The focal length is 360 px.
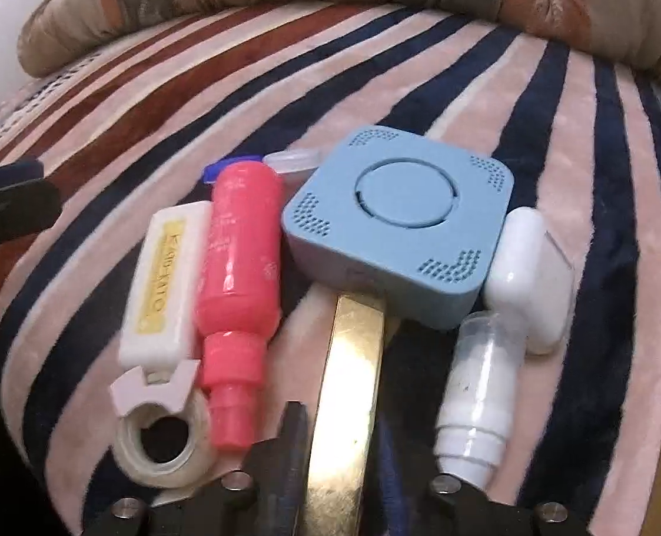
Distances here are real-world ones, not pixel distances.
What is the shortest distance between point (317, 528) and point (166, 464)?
0.189ft

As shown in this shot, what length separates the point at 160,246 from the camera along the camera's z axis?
152mm

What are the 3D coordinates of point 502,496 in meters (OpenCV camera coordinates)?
(0.056, 0.072, 0.090)

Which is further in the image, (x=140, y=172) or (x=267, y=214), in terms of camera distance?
(x=140, y=172)

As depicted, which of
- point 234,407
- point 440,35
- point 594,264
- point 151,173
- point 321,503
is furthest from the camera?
point 440,35

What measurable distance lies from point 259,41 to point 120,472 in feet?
1.428

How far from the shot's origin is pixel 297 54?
32.0cm

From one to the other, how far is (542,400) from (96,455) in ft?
0.582

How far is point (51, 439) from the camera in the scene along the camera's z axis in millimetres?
115

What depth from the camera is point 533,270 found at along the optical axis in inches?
4.46

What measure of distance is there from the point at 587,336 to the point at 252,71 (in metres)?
0.330

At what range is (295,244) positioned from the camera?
0.135 metres

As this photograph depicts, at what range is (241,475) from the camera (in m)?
0.073

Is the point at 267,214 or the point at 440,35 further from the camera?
the point at 440,35

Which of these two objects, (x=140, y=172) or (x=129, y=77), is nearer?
(x=140, y=172)

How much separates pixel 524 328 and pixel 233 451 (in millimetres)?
109

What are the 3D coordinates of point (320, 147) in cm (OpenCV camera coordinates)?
(-0.6, -7.2, 20.5)

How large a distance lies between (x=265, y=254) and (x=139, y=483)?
10.1 centimetres

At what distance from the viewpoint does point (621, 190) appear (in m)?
0.173

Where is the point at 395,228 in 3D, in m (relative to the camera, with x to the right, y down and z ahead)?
(0.023, -0.014, 0.129)

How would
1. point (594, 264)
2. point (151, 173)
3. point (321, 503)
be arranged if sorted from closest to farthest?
point (321, 503)
point (594, 264)
point (151, 173)

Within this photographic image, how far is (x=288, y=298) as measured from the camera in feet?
0.480

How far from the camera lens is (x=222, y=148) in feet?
0.715
